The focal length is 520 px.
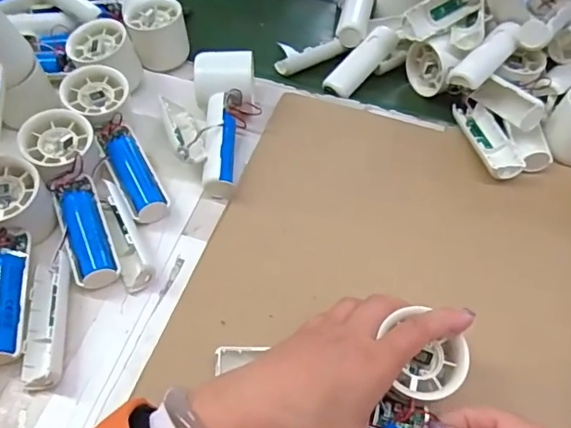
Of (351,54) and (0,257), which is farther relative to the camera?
(351,54)

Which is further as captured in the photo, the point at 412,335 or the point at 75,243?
the point at 75,243

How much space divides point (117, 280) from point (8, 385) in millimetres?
101

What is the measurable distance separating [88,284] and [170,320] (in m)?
0.067

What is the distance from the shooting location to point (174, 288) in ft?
1.337

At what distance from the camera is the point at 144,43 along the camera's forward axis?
52.7 cm

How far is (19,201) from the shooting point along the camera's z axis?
39.5cm

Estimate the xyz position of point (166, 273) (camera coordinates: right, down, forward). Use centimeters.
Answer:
(-9.5, 4.7, 41.4)

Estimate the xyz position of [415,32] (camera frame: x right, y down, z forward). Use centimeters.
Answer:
(12.7, -17.8, 51.3)

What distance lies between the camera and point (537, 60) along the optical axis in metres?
0.527

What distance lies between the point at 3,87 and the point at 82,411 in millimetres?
265

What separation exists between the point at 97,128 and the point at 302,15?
0.346 metres

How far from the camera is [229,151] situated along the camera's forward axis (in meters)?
0.458

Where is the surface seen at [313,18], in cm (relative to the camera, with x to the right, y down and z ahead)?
(3.6, -25.2, 67.5)

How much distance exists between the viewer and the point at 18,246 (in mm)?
397

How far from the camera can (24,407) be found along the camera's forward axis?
352mm

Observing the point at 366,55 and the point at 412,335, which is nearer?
the point at 412,335

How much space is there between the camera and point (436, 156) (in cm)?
49.6

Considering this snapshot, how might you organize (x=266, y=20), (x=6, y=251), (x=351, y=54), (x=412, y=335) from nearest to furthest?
1. (x=412, y=335)
2. (x=6, y=251)
3. (x=351, y=54)
4. (x=266, y=20)

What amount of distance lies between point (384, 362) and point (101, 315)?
21.5 centimetres

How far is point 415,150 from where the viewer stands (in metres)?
0.500

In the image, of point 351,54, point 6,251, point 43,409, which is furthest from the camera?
point 351,54

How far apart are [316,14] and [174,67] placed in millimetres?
230
